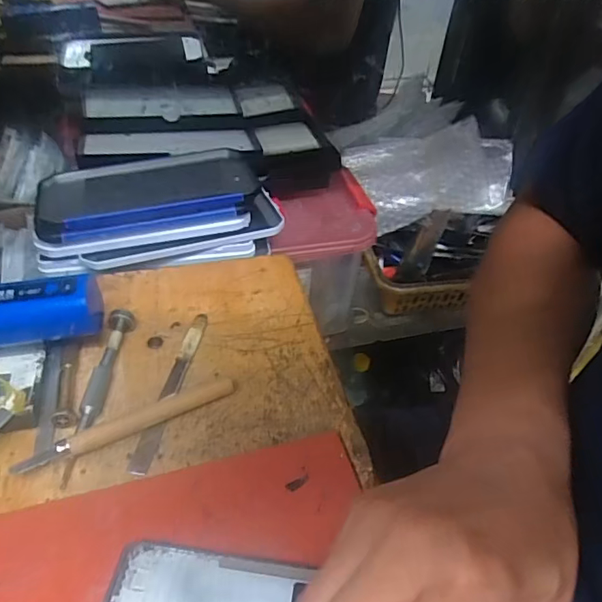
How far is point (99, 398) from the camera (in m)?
0.30
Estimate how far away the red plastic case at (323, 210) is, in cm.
53.1
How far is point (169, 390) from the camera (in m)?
0.32
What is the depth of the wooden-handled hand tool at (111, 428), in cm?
29.8
